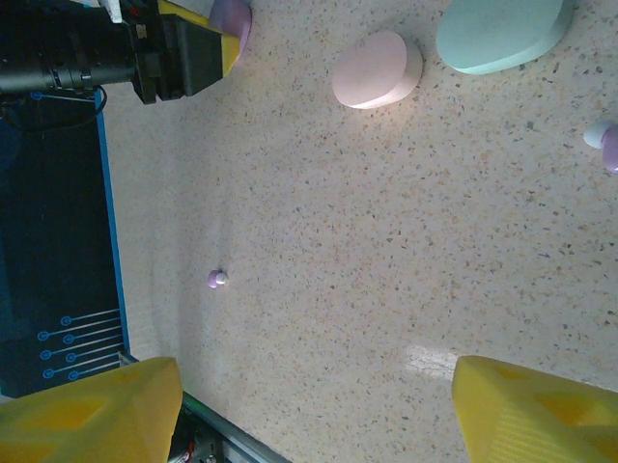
When the point at (242,353) and the point at (589,388) are compared by distance to the camera, the closer is the point at (589,388).
The distance separating the point at (324,410) and the point at (440,236) is roughly 7.7 in.
The straight-line distance between the point at (242,353) and the point at (449,42) is 14.2 in.
Taking depth into account, the point at (582,23) and the point at (589,388) are 7.1 in apart.
From where the picture was taken, the point at (17,340) is about 26.6 in away.
Of the point at (440,236) and the point at (324,410), nearest the camera position is the point at (440,236).
The point at (449,42) has a depth from the camera of 7.7 in.
